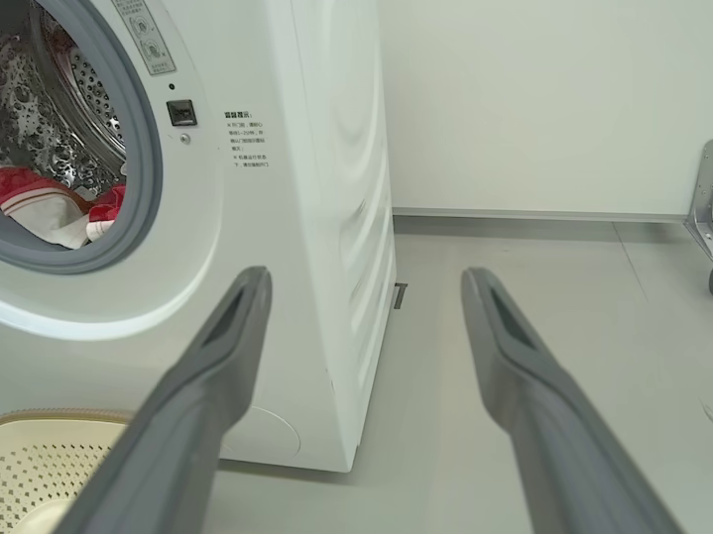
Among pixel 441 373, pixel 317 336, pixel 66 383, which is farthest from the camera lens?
pixel 441 373

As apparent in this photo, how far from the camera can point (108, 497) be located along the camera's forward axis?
6.4cm

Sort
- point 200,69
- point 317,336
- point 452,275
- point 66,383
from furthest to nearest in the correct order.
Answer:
point 452,275, point 66,383, point 317,336, point 200,69

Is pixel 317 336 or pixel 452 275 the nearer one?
pixel 317 336

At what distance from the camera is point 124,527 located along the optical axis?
2.39 inches

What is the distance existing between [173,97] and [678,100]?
0.868 metres

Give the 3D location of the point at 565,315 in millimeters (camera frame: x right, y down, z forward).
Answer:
(374, 86, 887)

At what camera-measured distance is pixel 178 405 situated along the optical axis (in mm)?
78

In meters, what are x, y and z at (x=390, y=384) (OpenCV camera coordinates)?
(0.052, 0.184, 0.774)

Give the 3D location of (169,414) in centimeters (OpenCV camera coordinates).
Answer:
(-3.0, 2.3, 7.7)

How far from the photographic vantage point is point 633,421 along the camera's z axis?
677mm

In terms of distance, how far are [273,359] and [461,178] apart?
2.134ft

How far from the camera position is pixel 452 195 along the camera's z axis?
3.424 ft

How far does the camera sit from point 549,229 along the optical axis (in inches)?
45.46

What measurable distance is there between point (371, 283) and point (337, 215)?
21.0 centimetres

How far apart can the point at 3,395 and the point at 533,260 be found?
96.6 centimetres

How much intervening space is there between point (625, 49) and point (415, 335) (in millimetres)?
603

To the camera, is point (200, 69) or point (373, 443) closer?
point (200, 69)

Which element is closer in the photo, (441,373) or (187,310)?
(187,310)

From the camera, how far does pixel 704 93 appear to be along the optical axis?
85.1 cm

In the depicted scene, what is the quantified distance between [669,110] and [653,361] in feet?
1.474

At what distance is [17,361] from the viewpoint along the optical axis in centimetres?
59.7

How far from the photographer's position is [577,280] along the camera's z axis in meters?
0.970
